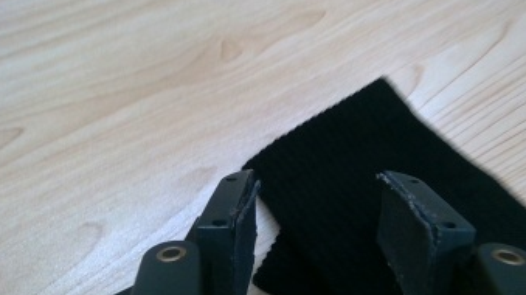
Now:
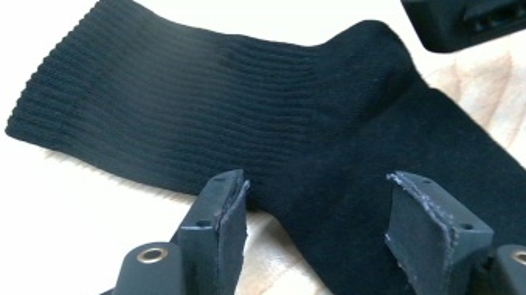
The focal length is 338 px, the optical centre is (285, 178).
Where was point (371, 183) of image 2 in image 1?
moved
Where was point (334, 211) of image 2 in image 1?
moved
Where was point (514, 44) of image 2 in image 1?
out of view
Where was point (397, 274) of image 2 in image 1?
on the gripper
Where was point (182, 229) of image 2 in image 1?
on the gripper
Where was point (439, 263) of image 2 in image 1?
on the gripper
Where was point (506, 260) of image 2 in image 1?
on the gripper
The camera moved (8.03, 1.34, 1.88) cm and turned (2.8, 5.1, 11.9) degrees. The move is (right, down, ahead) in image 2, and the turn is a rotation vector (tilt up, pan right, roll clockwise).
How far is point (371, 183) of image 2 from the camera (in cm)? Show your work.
Same point in image 1: it moved, so can't triangulate
Estimated depth ≈ 10.3 cm
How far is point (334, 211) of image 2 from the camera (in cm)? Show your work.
Same point in image 1: it moved, so can't triangulate
Estimated depth ≈ 10.0 cm
